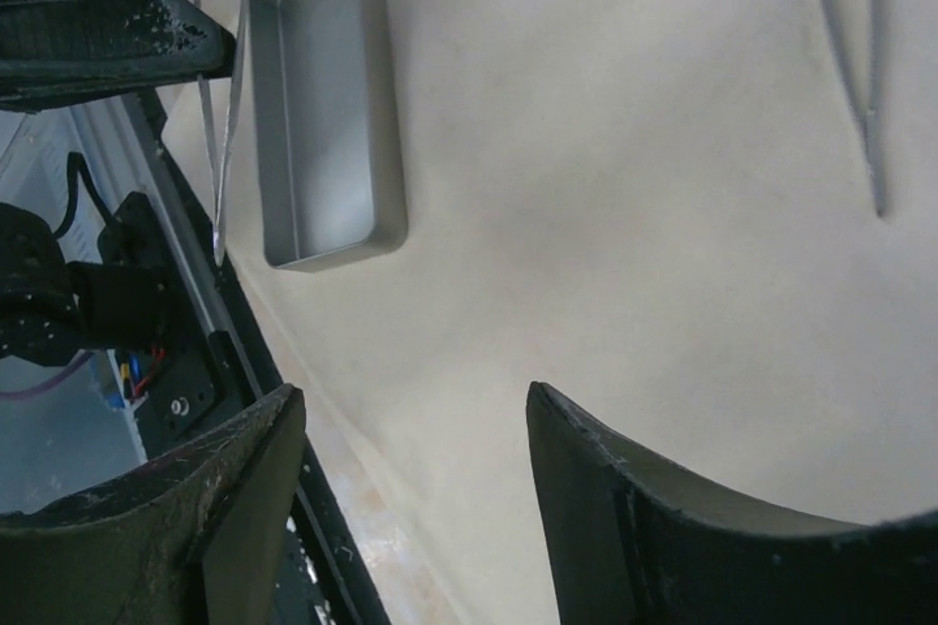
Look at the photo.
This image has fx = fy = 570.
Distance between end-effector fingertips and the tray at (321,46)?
About 0.291m

